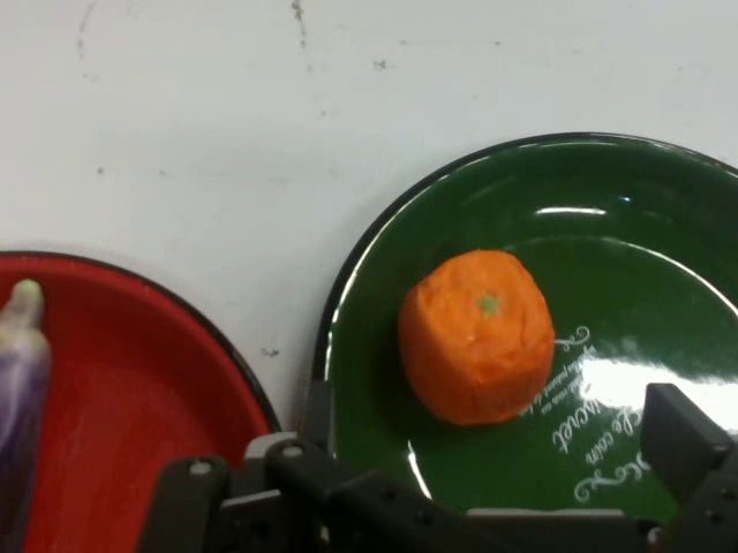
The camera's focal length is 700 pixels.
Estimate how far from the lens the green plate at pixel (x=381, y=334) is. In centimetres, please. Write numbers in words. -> Twenty-eight centimetres
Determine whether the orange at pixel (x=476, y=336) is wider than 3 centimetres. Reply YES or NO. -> YES
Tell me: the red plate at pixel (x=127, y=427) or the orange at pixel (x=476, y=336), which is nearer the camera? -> The orange
